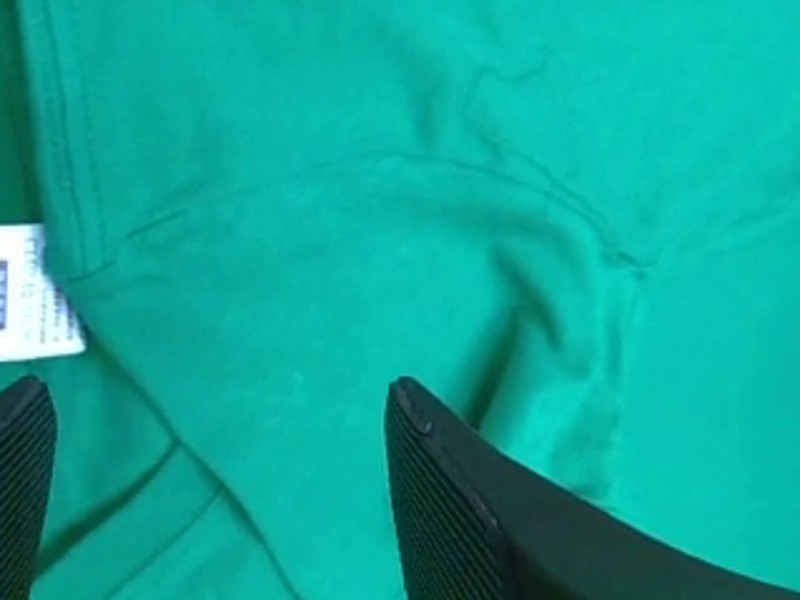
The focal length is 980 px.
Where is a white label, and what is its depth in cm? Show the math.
Pixel: (16, 317)
Endpoints: (21, 227), (21, 360)
Span in the image = 360 - 227 = 133 px
Actual span ≈ 3.0 cm
Depth = focal length · actual span / span in the image = 980 · 3.0 / 133 = 22.1 cm
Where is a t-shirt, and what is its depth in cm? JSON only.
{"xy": [658, 171], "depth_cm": 31.7}
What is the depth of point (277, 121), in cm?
24.7
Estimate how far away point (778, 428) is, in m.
0.385
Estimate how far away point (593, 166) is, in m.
0.300
